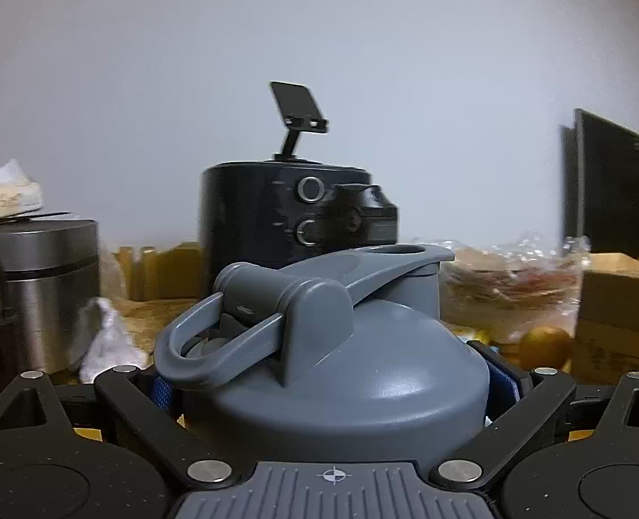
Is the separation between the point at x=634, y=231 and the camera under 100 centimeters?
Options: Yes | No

No

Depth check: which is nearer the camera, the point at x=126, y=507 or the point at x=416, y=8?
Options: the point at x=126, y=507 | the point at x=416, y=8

the point at x=126, y=507

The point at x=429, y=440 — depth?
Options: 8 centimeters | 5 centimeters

8 centimeters

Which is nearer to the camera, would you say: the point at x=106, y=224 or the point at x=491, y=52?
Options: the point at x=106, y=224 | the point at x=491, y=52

the point at x=106, y=224

